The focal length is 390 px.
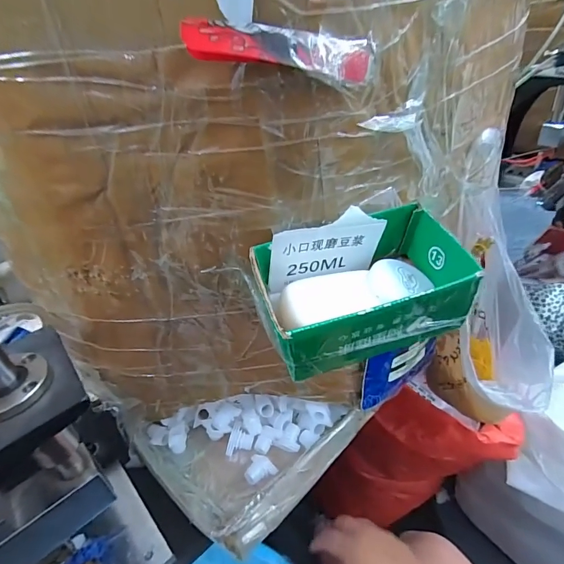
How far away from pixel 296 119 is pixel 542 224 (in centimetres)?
77.0

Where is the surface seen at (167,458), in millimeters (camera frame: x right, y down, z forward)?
(-142, 219, 486)

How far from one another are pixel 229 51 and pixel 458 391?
49.7 cm

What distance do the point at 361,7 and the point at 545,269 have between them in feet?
3.613

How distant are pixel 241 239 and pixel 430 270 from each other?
0.159 m

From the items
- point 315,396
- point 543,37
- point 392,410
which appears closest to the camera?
point 315,396

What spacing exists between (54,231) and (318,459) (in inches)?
14.22

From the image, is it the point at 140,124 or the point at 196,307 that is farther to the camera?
the point at 196,307

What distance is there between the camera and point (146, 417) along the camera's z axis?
484mm

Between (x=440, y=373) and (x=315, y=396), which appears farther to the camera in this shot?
(x=440, y=373)

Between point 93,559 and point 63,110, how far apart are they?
1.386 ft

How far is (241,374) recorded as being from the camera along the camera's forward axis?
43.1 centimetres

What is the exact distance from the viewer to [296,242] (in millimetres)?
298

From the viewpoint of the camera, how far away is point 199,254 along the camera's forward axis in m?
0.332

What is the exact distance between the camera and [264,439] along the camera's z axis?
0.487 metres

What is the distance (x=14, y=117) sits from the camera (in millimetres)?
270

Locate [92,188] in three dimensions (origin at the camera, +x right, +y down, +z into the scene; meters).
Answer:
(-0.145, -0.071, 0.299)

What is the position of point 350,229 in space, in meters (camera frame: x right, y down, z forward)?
(0.053, -0.041, 0.305)

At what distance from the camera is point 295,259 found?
12.27 inches

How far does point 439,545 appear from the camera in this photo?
55.5 cm

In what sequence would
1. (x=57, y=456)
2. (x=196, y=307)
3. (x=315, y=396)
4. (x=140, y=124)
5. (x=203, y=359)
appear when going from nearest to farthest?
1. (x=140, y=124)
2. (x=57, y=456)
3. (x=196, y=307)
4. (x=203, y=359)
5. (x=315, y=396)

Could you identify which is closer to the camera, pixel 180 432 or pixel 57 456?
pixel 57 456

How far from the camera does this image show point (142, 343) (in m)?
0.412
